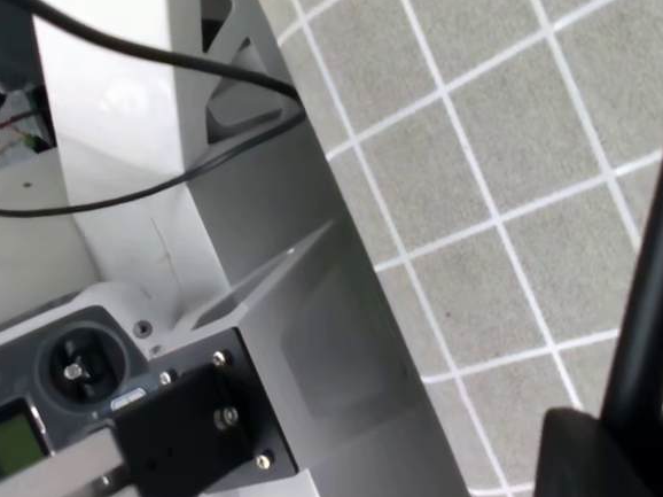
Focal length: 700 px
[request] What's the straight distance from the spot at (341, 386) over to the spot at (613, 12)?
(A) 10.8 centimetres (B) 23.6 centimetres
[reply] B
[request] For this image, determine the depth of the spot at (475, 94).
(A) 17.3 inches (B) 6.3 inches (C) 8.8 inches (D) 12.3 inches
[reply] C
